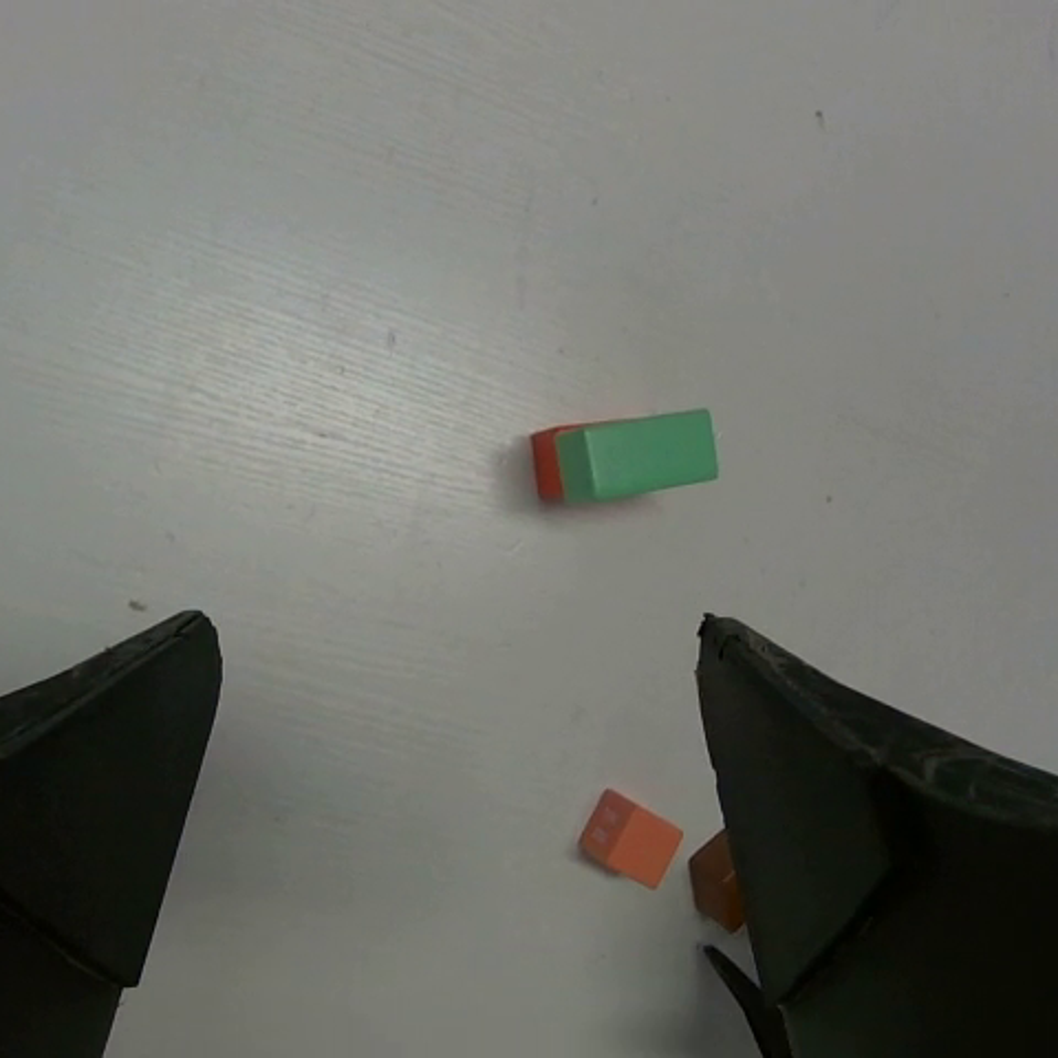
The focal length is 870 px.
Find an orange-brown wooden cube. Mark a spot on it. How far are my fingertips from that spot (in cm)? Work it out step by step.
Where the fingertips would meet: at (454, 635), depth ≈ 14.9 cm
Orange-brown wooden cube: at (710, 865), depth ≈ 41.5 cm
Forward = object depth - fingertip depth = 41.5 - 14.9 = 26.6 cm
Right of the fingertips ≈ 11.4 cm
Down from the fingertips ≈ 14.1 cm
Distance = √(forward² + right² + down²) = √(26.6² + 11.4² + 14.1²) = 32.2 cm
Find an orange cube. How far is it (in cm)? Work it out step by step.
Pixel: (627, 838)
Opposite edges: (591, 819), (670, 859)
Size in pixels = √((670 - 591)² + (859 - 819)²) = 89 px
Physical size ≈ 3.9 cm
Depth = focal length × physical size / size in pixels = 870 × 3.9 / 89 = 38.1 cm
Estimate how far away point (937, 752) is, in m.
0.086
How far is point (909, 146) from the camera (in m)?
0.463
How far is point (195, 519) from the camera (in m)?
0.351
